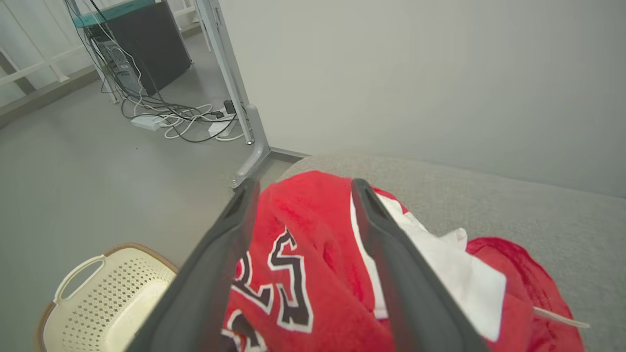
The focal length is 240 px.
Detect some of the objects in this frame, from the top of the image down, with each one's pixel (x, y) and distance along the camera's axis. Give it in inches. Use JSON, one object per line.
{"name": "black computer tower", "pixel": [150, 34], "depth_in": 56.2}
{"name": "white power strip", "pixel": [150, 122], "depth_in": 49.9}
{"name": "white power strip", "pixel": [224, 126], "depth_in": 44.3}
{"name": "beige plastic laundry basket", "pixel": [105, 313], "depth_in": 20.3}

